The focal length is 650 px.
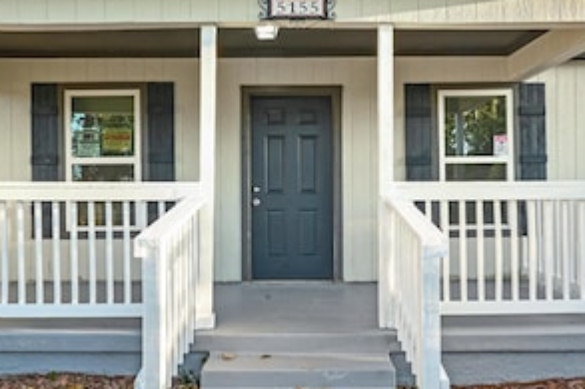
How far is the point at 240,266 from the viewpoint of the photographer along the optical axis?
21.3 ft

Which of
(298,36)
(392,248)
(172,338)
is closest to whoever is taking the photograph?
(172,338)

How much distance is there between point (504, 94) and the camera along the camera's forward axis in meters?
6.52

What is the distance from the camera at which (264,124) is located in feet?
21.6

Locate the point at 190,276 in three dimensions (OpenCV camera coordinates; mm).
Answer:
(-659, 529, 4197)

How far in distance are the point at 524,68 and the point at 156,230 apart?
166 inches

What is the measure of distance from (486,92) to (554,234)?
2.20m

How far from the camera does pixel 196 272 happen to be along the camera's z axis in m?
4.38

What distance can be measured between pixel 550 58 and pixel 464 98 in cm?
113

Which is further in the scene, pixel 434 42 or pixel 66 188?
pixel 434 42

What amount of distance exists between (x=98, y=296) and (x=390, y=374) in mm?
2976

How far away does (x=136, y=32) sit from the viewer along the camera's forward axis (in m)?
5.42

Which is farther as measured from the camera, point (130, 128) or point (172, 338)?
point (130, 128)

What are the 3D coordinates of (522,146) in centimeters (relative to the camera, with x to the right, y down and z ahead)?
(227, -47, 646)

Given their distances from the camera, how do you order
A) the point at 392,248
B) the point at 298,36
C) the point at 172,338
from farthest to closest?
the point at 298,36 > the point at 392,248 > the point at 172,338

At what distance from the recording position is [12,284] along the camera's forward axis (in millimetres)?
6292

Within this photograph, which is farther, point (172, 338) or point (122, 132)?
point (122, 132)

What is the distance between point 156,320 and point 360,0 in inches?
103

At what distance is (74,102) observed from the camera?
21.5 ft

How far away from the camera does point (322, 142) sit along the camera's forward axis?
21.5ft

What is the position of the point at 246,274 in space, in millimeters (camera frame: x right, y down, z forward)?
(-460, 797, 6483)

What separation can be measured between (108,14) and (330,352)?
2.73m

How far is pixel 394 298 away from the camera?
427 centimetres
